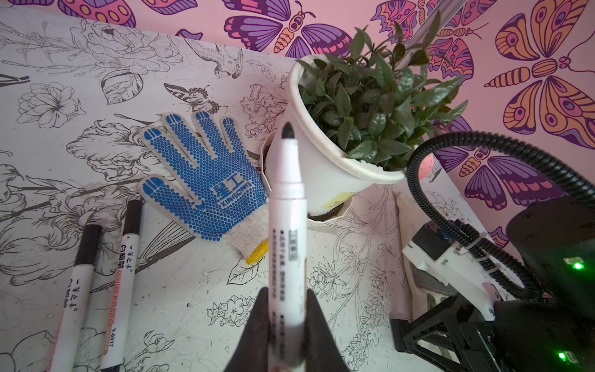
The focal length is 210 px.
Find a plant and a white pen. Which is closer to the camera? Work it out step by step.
Plant: at (370, 104), depth: about 18.6 cm
White pen: at (288, 212), depth: about 6.7 cm
Compare the depths: 6.7 < 18.6
Closer to the camera: white pen
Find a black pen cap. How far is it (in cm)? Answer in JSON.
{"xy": [91, 233], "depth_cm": 19.4}
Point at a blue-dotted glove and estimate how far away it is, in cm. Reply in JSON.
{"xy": [220, 205], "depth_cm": 25.9}
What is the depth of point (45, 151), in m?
0.218
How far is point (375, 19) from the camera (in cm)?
51.2
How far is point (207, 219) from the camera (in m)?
0.247
